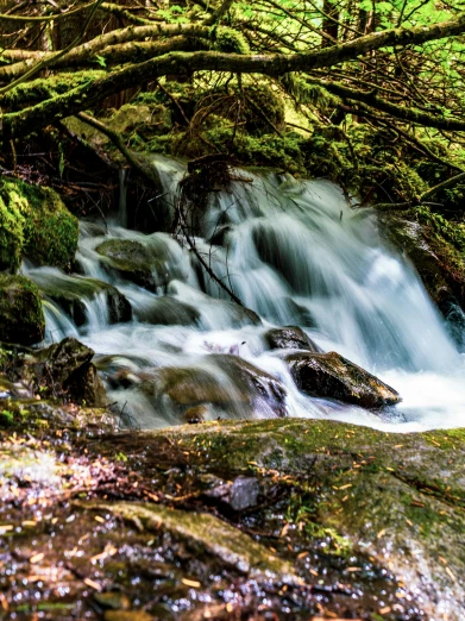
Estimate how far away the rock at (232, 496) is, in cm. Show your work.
Edges: (209, 499), (258, 479)
Real span ≈ 17.2 cm
Span in the image = √((258 − 209)² + (499 − 479)²) = 53 px
Focal length ≈ 600 px
Distance from the camera = focal length × real span / span in the image = 600 × 17.2 / 53 = 194.7 cm
